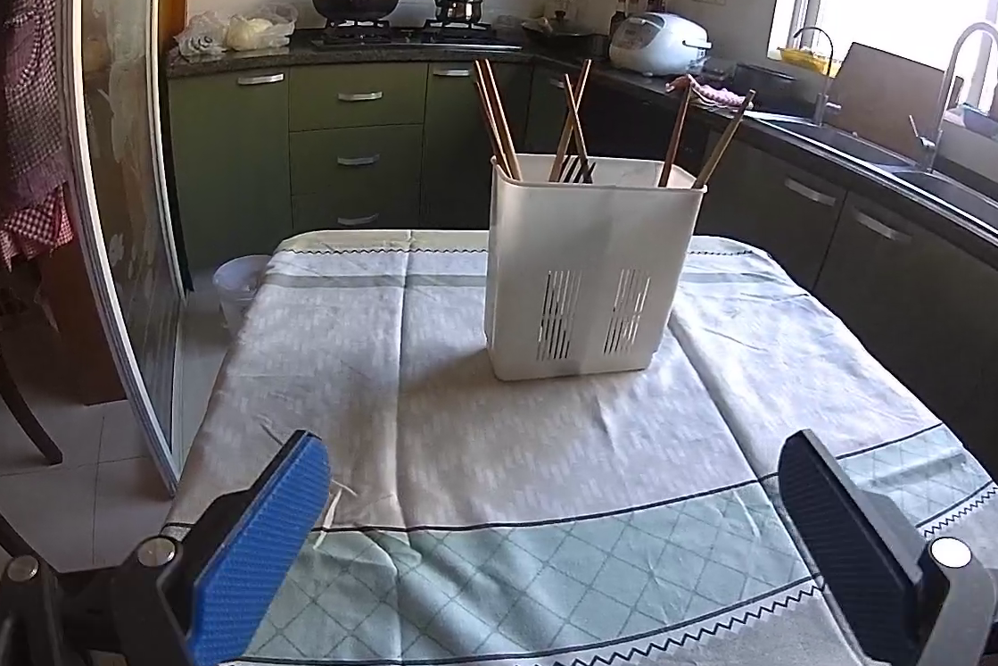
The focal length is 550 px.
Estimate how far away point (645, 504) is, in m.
0.319
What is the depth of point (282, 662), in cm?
19.1
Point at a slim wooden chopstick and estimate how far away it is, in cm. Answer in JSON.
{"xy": [698, 182], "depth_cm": 36.8}
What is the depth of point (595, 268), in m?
0.373
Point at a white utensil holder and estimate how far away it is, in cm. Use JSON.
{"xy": [584, 262], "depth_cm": 36.8}
